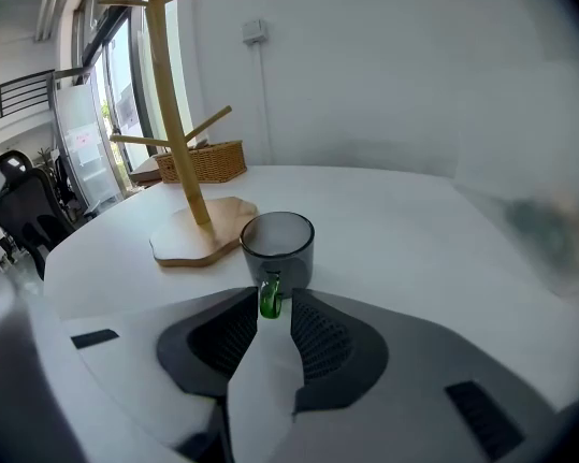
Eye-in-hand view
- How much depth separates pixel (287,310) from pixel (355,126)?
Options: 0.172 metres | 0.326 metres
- 0.326 metres
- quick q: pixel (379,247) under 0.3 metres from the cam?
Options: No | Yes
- Yes
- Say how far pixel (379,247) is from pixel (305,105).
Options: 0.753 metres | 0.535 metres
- 0.535 metres
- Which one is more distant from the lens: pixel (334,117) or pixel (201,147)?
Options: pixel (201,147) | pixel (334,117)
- pixel (334,117)
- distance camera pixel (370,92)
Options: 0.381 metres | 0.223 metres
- 0.381 metres
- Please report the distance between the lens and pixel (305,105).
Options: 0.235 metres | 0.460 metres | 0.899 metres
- 0.460 metres
